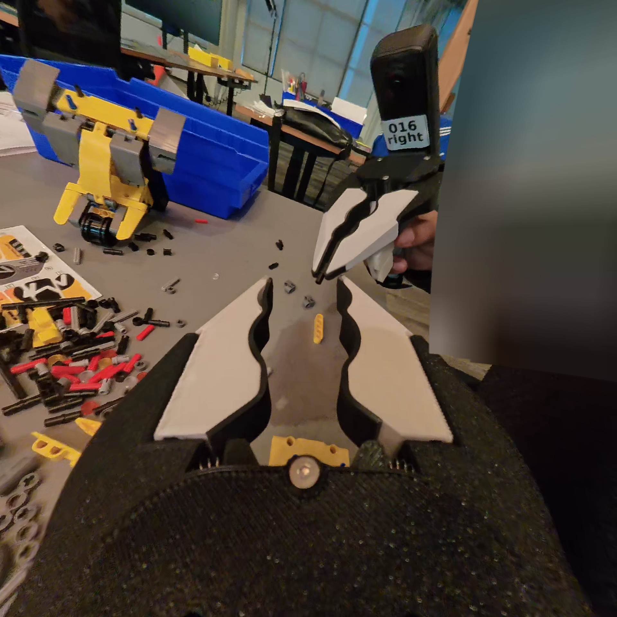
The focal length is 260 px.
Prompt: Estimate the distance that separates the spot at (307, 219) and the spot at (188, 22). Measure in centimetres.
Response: 608

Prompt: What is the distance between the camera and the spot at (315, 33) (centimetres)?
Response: 498

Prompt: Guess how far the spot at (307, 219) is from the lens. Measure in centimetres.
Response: 51

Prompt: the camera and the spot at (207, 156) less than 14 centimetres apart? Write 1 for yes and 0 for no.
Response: 0

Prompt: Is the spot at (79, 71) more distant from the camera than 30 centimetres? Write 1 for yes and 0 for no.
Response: 1

